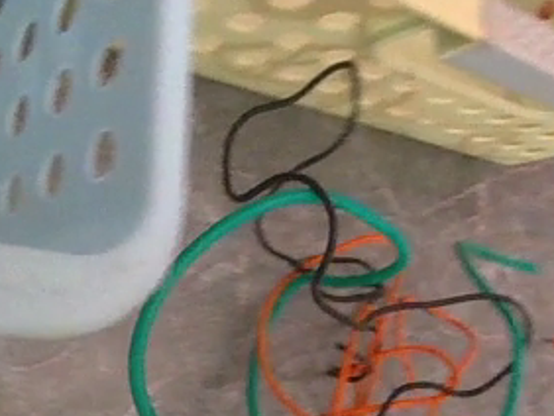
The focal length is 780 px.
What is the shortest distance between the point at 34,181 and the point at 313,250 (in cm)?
11.9

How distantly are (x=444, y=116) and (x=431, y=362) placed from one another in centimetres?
8.4

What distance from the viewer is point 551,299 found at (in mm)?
322

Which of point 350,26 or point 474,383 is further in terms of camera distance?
point 474,383

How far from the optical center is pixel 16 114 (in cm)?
14.7

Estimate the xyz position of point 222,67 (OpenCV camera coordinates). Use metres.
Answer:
(-0.014, -0.037, 0.209)

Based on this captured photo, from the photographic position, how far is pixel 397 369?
9.98 inches

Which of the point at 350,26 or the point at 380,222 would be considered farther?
the point at 380,222

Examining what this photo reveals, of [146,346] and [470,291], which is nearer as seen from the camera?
[146,346]

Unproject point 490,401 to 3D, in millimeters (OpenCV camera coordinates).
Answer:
(79, 72, 283)

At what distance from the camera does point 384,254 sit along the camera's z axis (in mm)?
259

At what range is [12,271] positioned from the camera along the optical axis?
0.294 ft

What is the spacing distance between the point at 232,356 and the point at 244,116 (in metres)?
0.069

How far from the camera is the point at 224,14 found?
17.6 centimetres

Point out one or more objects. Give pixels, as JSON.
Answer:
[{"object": "green cable", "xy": [138, 348]}]

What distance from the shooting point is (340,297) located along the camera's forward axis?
0.790 ft

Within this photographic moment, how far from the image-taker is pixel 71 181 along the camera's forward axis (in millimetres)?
122
